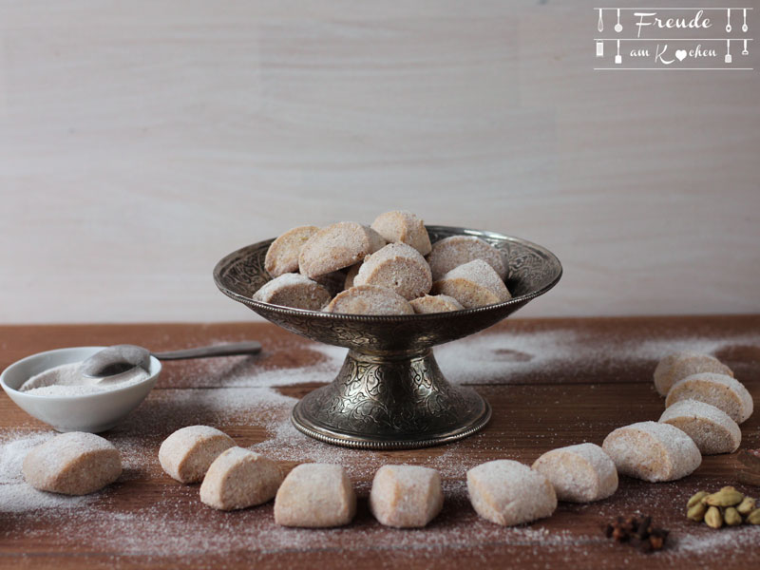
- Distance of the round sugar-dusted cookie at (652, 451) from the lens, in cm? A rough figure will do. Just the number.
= 56
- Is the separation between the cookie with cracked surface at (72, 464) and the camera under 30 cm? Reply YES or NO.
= NO
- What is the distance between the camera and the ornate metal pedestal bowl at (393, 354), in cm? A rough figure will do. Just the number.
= 61
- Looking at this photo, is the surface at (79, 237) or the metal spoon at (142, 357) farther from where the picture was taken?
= surface at (79, 237)
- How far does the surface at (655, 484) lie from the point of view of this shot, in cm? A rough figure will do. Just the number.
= 56
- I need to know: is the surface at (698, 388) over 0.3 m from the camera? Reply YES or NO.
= YES
